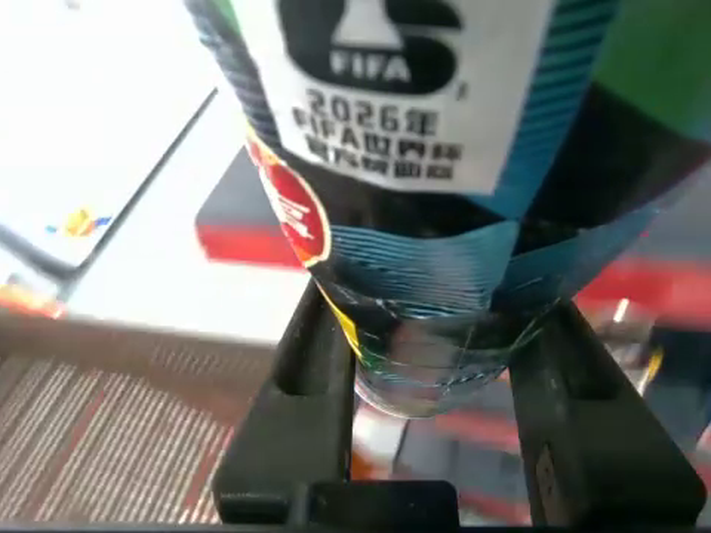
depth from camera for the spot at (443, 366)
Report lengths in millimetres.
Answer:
83 millimetres
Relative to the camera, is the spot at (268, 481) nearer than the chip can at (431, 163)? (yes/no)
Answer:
no
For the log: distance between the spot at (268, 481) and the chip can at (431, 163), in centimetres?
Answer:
5.0 centimetres
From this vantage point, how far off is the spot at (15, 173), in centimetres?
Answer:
146.3 centimetres
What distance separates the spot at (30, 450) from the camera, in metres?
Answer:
0.522 metres
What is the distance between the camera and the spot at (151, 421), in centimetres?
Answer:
49.7 centimetres
